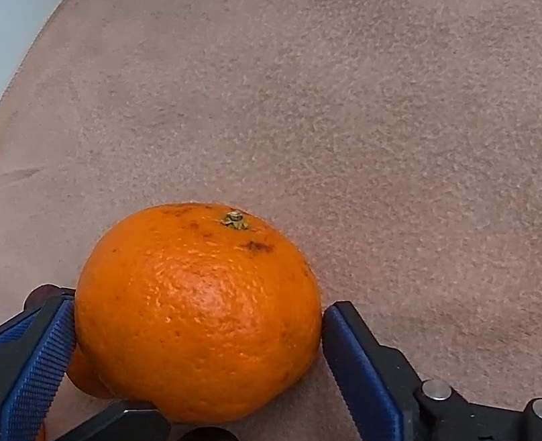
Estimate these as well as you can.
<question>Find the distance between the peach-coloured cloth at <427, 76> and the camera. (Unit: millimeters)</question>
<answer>135 millimeters.</answer>
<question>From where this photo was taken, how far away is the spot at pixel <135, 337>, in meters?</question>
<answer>0.093 meters.</answer>
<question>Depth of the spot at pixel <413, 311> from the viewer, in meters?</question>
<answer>0.121 meters.</answer>
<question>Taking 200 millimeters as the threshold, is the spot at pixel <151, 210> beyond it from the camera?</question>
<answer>No.</answer>
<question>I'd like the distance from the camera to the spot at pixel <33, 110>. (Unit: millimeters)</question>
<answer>244 millimeters.</answer>
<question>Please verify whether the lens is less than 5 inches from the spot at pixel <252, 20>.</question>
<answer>No.</answer>
